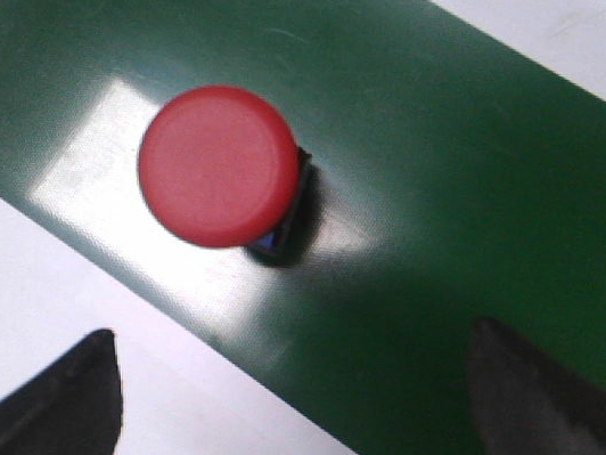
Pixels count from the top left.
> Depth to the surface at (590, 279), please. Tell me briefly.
The estimated depth of the surface at (590, 279) from the camera is 194 mm.
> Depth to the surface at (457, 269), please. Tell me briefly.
The estimated depth of the surface at (457, 269) from the camera is 196 mm.
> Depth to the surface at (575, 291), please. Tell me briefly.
The estimated depth of the surface at (575, 291) from the camera is 194 mm.
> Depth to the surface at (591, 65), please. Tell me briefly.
The estimated depth of the surface at (591, 65) from the camera is 270 mm.
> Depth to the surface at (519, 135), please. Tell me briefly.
The estimated depth of the surface at (519, 135) from the camera is 199 mm.
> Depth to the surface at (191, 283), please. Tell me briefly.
The estimated depth of the surface at (191, 283) from the camera is 201 mm.
